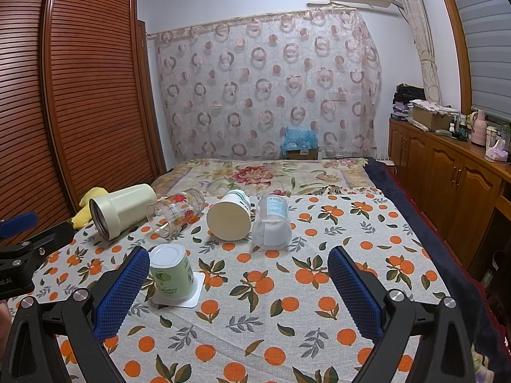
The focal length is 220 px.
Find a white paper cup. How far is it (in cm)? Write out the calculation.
Location: (228, 220)
Edges: (206, 215), (250, 214)
Size in pixels = sqrt((250 - 206)^2 + (215 - 214)^2) = 44 px
Physical size: about 7.0 cm
Distance = focal length * physical size / size in pixels = 220 * 7.0 / 44 = 35.0 cm
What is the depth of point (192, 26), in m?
1.86
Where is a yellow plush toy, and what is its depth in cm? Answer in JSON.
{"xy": [82, 218], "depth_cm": 59.0}
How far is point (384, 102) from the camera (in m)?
1.77
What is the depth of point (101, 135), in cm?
98.8
